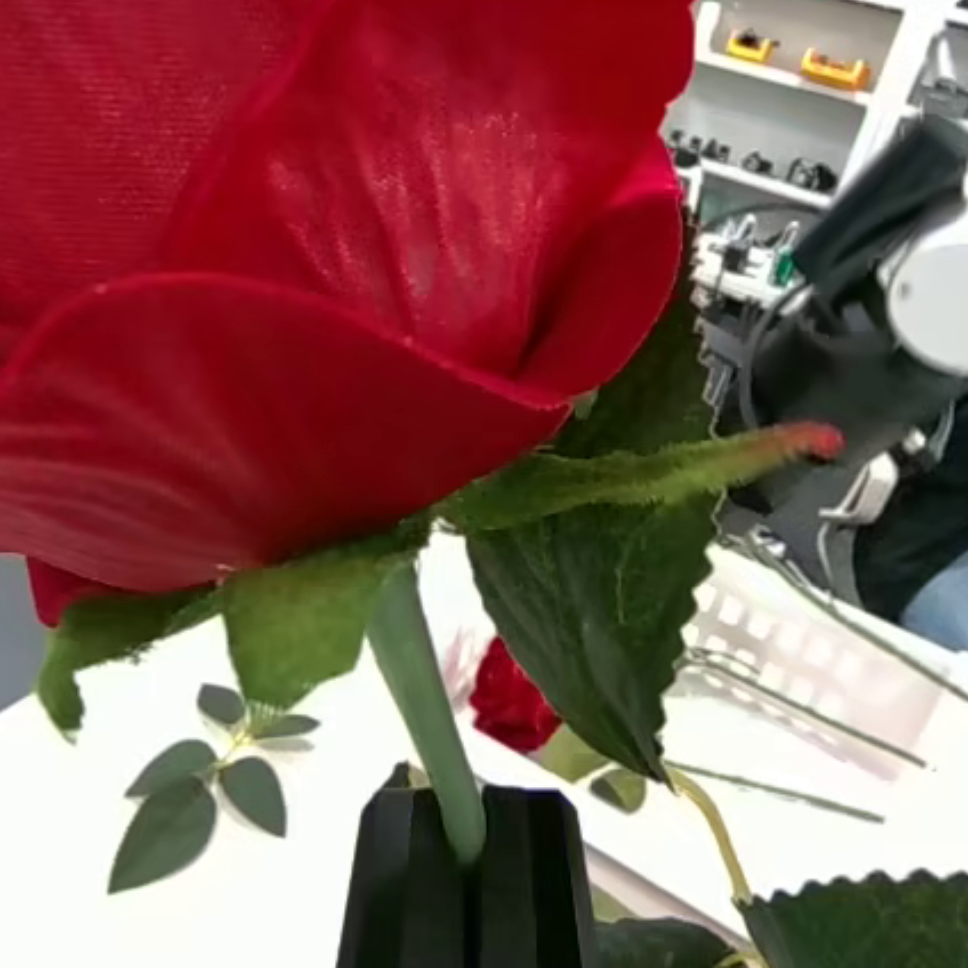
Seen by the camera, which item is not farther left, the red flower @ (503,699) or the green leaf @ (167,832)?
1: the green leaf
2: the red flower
2
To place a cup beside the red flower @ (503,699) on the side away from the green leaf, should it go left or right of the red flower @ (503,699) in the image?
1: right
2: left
1
